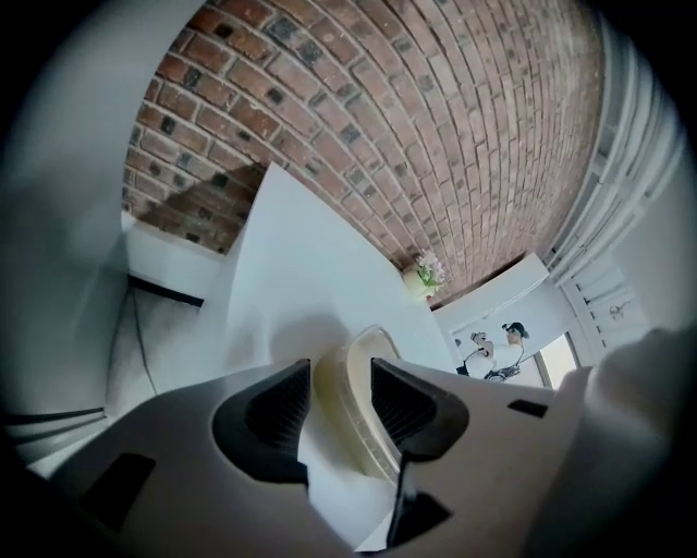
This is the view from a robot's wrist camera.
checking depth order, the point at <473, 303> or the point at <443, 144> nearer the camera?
the point at <443, 144>
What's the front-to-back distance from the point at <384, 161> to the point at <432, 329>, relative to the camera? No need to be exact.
~15 inches
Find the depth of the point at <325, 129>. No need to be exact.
~11 inches
